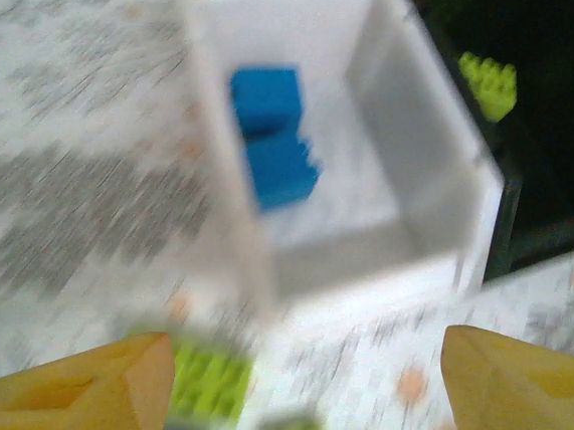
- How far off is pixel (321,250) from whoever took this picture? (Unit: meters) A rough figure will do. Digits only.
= 0.24
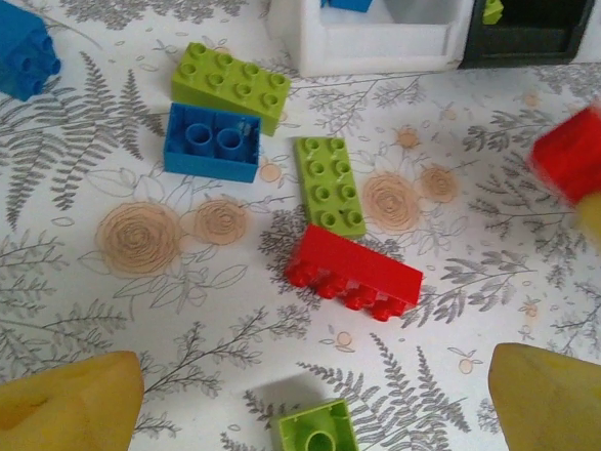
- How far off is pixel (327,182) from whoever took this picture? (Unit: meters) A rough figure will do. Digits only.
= 0.23
